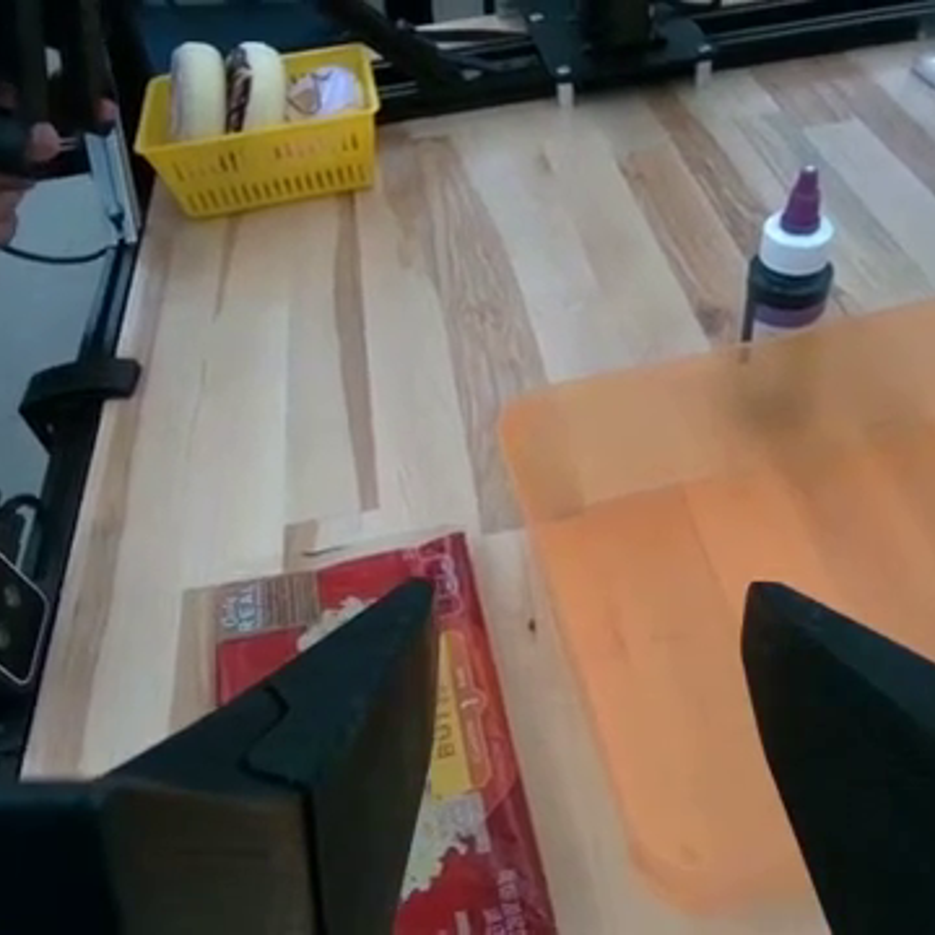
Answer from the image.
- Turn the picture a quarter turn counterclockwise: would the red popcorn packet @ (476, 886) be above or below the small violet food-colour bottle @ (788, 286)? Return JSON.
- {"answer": "below"}
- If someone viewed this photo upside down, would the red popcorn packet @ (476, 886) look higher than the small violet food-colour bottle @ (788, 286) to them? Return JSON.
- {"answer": "yes"}
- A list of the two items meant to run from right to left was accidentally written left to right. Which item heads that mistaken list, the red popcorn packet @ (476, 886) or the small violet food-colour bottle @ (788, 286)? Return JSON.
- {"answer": "the red popcorn packet"}
